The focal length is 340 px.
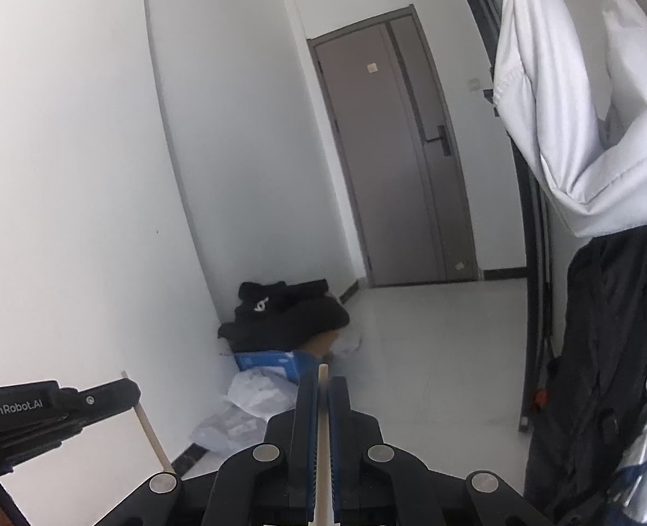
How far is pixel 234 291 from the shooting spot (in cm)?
145.4

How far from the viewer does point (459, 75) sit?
1831mm

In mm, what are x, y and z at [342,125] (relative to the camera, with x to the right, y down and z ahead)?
(138, -1013, 2328)

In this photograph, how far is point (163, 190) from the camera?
1.136 m

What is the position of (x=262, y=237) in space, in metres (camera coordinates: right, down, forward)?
(-0.308, -0.128, 1.668)

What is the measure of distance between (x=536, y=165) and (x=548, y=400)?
244 mm

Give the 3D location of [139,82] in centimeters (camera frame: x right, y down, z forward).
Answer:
(-71.1, -72.8, 103.6)

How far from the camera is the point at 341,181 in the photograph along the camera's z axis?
2.429 m

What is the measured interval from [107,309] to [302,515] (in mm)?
1076

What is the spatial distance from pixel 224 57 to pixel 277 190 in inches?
32.66

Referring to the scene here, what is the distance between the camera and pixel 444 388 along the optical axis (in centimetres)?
119.5

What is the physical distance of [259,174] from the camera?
1694mm

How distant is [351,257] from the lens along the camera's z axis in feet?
8.418

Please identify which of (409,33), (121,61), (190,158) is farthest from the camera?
(409,33)

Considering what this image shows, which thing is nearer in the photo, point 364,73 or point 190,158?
point 190,158

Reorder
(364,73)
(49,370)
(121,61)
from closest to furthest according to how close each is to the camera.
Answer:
(49,370) < (121,61) < (364,73)

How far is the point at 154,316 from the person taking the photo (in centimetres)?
104.8

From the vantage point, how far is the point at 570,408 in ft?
0.800

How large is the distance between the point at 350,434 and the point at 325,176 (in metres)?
2.359

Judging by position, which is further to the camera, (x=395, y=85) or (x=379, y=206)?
(x=379, y=206)

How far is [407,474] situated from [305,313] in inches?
50.32

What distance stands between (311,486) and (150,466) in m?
1.208

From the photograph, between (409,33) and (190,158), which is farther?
(409,33)
